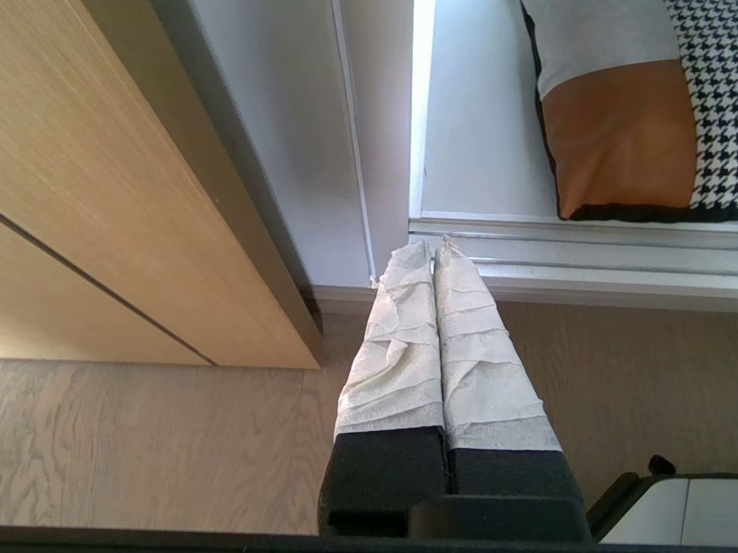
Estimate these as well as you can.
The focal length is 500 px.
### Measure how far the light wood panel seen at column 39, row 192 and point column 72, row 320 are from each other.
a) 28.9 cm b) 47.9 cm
a

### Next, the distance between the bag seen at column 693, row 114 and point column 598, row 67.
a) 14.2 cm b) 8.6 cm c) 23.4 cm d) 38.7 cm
a

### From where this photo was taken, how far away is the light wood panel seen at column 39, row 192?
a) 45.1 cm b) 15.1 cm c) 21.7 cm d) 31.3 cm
d

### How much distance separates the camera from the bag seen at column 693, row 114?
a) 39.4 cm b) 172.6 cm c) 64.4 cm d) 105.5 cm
c

